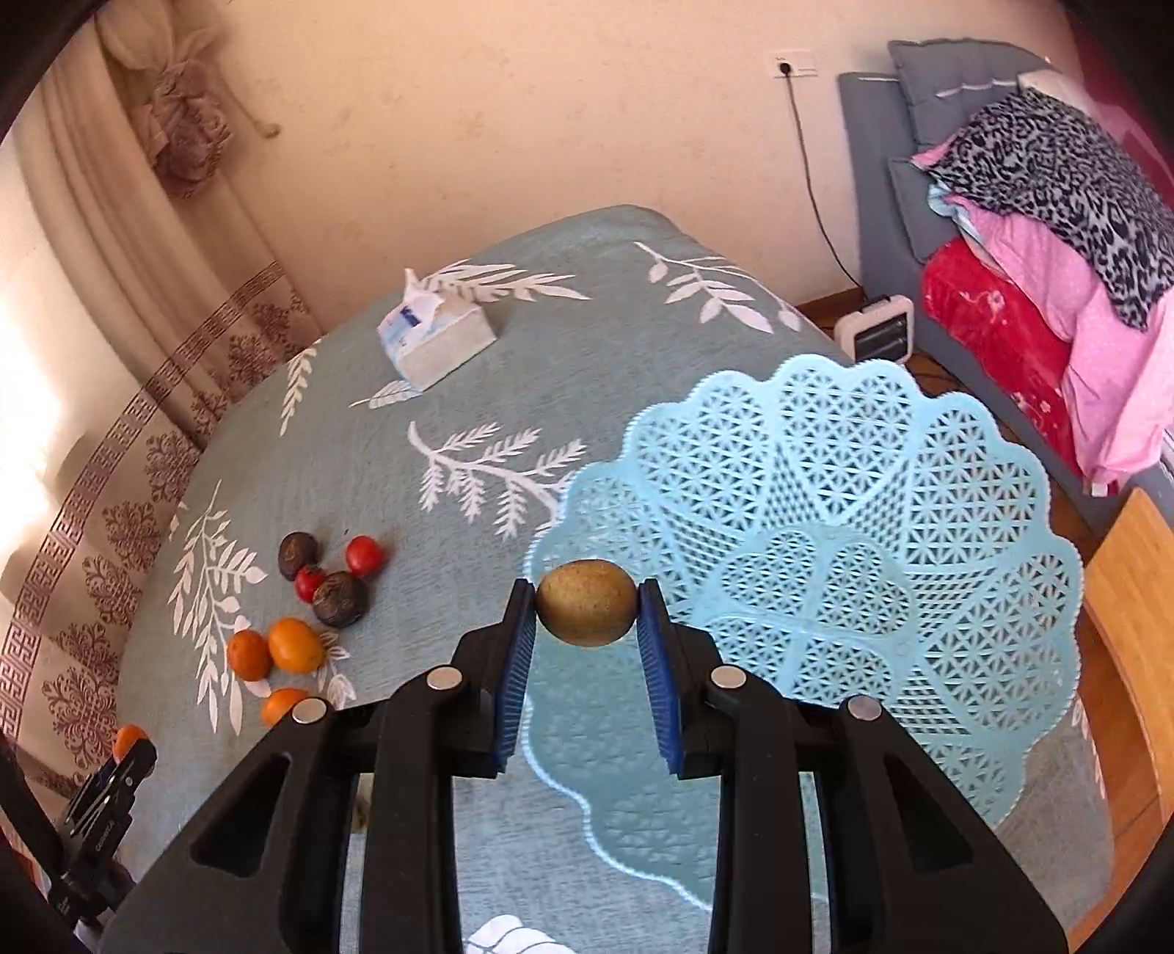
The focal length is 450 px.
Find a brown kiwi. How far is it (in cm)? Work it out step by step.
Location: (584, 602)
Opposite edges: (586, 560), (586, 647)
Size in pixels = 647 - 560 = 87 px
Real size ≈ 2.3 cm
Distance from the camera = focal length · real size / size in pixels = 450 · 2.3 / 87 = 11.9 cm
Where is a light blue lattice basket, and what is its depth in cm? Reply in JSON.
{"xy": [881, 558], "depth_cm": 16.6}
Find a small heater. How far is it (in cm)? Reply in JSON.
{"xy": [877, 335], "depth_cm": 101.4}
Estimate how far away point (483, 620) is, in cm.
23.0
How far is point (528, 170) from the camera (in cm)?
93.0
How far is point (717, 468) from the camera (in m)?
0.209
